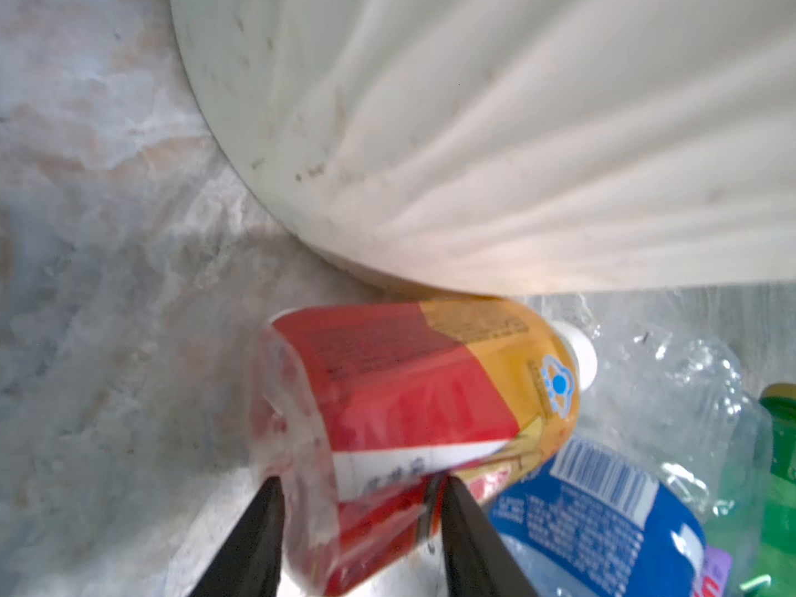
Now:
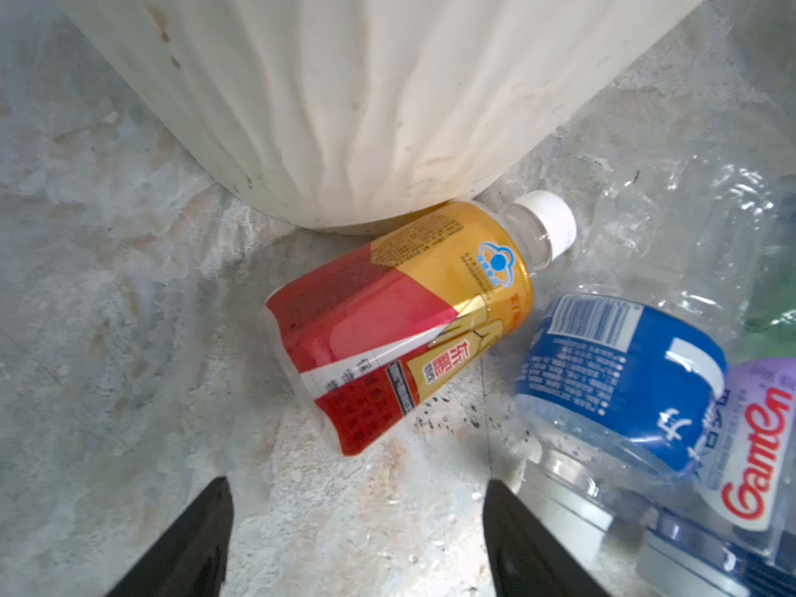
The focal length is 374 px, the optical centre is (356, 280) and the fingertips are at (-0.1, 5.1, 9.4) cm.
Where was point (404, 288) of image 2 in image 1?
[473, 376]
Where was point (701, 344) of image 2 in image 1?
[699, 535]
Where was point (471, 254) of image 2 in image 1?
[536, 363]
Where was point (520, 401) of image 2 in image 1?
[512, 549]
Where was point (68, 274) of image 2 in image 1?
out of view
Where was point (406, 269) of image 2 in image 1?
[476, 352]
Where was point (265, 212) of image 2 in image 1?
[269, 208]
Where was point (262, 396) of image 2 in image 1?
[183, 467]
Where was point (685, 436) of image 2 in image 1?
out of view
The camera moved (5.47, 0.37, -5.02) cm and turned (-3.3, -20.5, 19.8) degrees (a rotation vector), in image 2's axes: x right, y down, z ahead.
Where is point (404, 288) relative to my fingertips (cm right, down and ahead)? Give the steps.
Match in image 1: (473, 376)
Lens distortion: small
With the camera's turn undone = (473, 376) rotated by (3.3, 20.5, -19.8) degrees = (672, 291)
Parallax in x = 672 - 404 = 268 px
Pixels from centre = 672 - 356 = 316 px
Depth = (focal length · move right - pixels from centre · move ahead) / parallax = (374 · 5.47 - 316 · (-5.02)) / 268 = (2045.78 - (-1586.32)) / 268 = 3632.1 / 268 = 13.6 cm
Right of the camera = (x - centre x) · depth / focal length = (404 - 356) · 13.6 / 374 = 1.7 cm
Down from the camera = (y - centre y) · depth / focal length = (288 - 280) · 13.6 / 374 = 0.3 cm
From the fingertips = (right, down, depth) - fingertips = (1.7, 0.3, 13.6) - (-0.1, 5.1, 9.4) = (1.8, -4.8, 4.2) cm
If I closed now, would that point be between the fingertips? no
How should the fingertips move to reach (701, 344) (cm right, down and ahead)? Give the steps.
Match in image 1: (699, 535)
Lens distortion: small
With the camera's turn undone = (699, 535) rotated by (3.3, 20.5, -19.8) degrees = (1199, 422)
Parallax in x = 1199 - 701 = 498 px
Pixels from centre = 1199 - 356 = 843 px
Depth = (focal length · move right - pixels from centre · move ahead) / parallax = (374 · 5.47 - 843 · (-5.02)) / 498 = (2045.78 - (-4231.86)) / 498 = 6277.64 / 498 = 12.6 cm
Right of the camera ≈ 11.7 cm
Down from the camera ≈ 2.0 cm
From the fingertips = (right, down, depth) - fingertips = (11.7, 2.0, 12.6) - (-0.1, 5.1, 9.4) = (11.8, -3.1, 3.2) cm
If I closed now, would that point be between the fingertips? no
